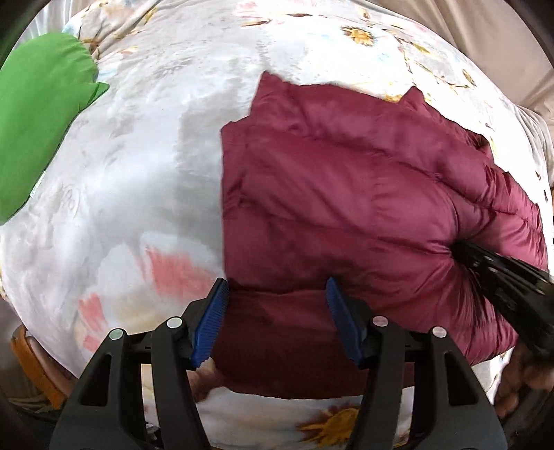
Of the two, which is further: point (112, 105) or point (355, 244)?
point (112, 105)

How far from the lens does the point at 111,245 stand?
14.5 cm

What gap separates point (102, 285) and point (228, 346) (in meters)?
0.126

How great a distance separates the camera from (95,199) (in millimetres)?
154

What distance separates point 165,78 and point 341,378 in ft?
1.176

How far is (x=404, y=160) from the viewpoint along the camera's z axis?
0.130 metres

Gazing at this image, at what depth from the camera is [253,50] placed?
0.729ft

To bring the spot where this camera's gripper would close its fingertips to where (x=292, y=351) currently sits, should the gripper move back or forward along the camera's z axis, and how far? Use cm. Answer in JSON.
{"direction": "back", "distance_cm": 2.5}

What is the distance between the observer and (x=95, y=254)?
0.139 m

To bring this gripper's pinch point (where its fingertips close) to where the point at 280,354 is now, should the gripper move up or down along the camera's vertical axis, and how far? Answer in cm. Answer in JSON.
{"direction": "down", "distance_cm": 3.8}

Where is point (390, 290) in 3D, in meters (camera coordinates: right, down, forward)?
(0.068, 0.038, 0.111)

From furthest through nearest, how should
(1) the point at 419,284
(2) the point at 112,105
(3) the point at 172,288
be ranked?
(2) the point at 112,105 > (3) the point at 172,288 > (1) the point at 419,284

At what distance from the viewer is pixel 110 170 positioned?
0.163 m

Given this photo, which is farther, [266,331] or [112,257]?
[112,257]

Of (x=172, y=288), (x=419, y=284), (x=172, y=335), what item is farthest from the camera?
(x=172, y=288)

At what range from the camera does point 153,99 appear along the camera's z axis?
19.0 centimetres

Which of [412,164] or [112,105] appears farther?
[112,105]

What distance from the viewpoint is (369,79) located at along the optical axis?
21.6 centimetres

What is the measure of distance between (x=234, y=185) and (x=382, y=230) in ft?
0.318

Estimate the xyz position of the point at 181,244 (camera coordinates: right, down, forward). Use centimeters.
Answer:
(-7.3, 1.3, 15.1)

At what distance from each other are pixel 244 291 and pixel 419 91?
0.884 feet

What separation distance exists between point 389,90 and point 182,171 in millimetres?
275

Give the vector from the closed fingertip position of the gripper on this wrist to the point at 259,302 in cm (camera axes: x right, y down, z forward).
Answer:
(-1.0, 1.0, -0.9)

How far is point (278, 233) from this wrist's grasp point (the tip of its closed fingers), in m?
0.032

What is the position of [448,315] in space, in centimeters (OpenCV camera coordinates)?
(11.3, 5.8, 9.6)

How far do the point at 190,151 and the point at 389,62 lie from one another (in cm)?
33.8

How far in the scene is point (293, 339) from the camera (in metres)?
0.108
